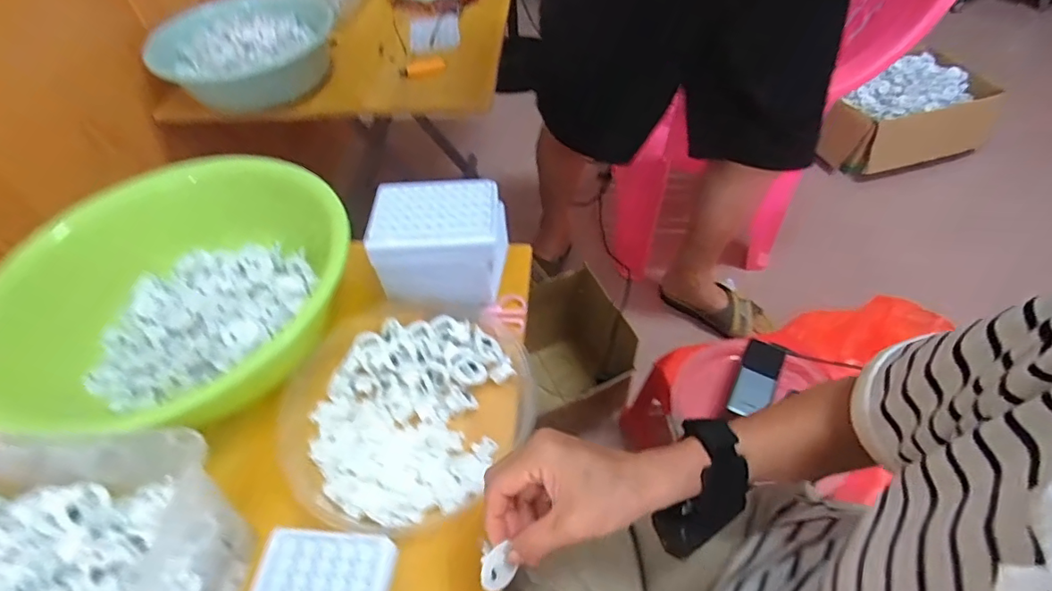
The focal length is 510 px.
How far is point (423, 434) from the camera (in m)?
0.48
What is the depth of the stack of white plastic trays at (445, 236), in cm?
55.0
